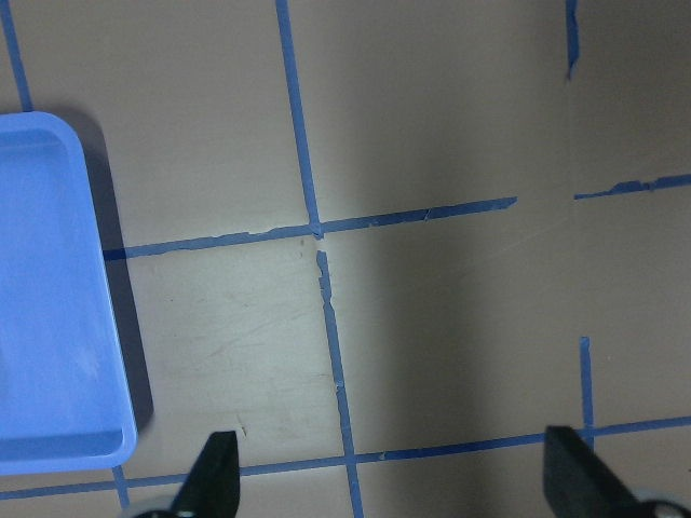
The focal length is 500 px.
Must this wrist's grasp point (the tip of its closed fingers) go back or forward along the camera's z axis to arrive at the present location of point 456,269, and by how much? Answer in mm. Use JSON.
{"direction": "forward", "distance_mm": 309}

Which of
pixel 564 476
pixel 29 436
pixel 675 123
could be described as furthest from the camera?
pixel 29 436

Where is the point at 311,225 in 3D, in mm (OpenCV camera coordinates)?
(-36, -31, 463)

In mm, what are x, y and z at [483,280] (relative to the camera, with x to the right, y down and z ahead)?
(126, 21, 472)

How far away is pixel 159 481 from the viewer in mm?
516

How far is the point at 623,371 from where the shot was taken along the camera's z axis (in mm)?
488

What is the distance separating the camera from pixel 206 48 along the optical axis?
435mm

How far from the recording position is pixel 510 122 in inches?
17.48

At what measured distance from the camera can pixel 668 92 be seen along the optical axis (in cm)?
43.8

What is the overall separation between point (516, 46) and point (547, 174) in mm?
114

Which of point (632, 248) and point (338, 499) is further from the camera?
point (338, 499)

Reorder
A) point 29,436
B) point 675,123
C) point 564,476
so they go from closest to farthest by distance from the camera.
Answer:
point 564,476
point 675,123
point 29,436

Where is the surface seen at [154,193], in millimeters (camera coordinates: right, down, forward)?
(-179, -59, 459)

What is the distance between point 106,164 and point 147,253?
88 mm

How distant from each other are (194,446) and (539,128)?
0.452 metres

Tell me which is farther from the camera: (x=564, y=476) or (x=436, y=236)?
(x=436, y=236)

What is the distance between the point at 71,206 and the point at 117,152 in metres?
0.066

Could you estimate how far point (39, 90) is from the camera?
0.443 metres

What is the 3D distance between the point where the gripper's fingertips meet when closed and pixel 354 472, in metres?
0.386

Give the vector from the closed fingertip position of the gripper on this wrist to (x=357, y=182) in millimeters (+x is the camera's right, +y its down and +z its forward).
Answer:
(-5, -127, 295)

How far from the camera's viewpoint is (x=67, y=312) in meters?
0.478

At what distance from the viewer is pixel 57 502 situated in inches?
20.58

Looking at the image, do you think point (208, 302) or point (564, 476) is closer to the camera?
point (564, 476)

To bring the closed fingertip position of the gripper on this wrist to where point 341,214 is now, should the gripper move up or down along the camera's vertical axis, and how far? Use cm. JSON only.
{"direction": "up", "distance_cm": 9.9}

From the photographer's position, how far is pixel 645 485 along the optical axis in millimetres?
512

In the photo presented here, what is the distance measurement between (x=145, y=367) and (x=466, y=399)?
319 millimetres

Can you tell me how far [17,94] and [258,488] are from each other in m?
0.440
